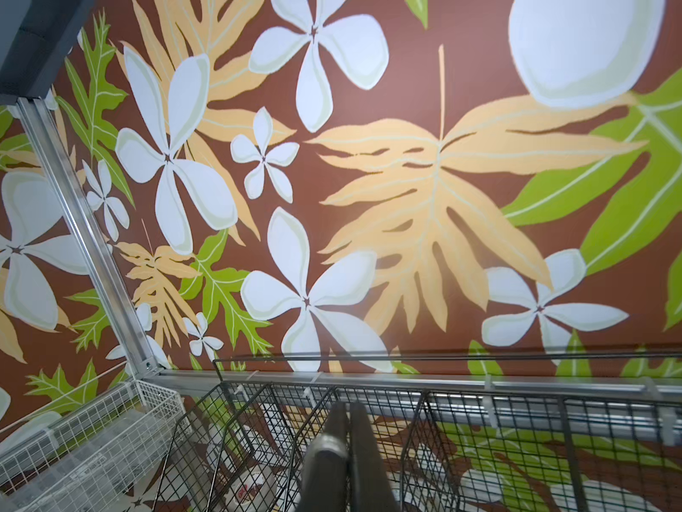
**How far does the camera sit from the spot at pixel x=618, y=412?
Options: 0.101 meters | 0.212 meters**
0.212 meters

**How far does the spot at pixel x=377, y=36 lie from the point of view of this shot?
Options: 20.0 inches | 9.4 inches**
9.4 inches

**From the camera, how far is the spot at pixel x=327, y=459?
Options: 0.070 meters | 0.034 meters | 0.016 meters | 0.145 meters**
0.070 meters

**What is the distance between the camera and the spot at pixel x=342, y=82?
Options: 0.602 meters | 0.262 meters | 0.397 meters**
0.262 meters

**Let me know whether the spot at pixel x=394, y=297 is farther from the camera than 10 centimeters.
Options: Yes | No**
Yes

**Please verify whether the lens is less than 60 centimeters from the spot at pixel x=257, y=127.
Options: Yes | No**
Yes

